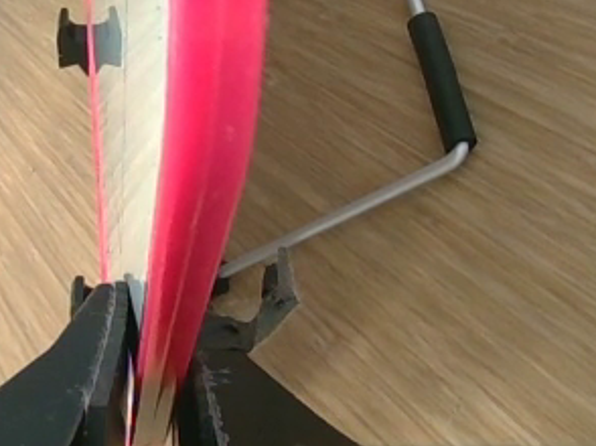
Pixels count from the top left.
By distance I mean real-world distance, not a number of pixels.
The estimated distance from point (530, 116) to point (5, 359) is 277mm.
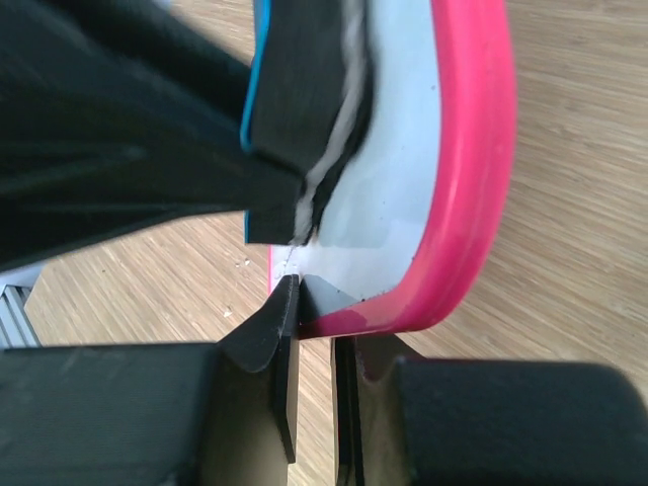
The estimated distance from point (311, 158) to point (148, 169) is 33mm.
